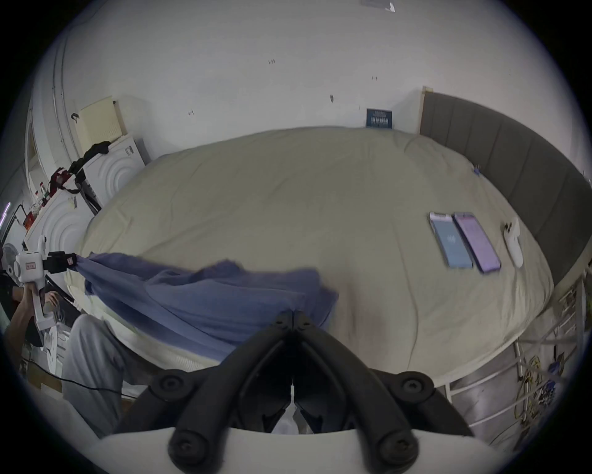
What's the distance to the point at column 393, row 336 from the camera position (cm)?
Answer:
18.0 centimetres
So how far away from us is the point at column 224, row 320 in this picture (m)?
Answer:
0.155 metres
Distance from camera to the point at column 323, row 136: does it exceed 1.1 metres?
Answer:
no
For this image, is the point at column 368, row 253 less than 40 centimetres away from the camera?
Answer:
yes
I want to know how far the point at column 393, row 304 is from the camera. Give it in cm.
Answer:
20.9 centimetres
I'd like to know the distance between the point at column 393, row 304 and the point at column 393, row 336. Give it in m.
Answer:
0.046 metres
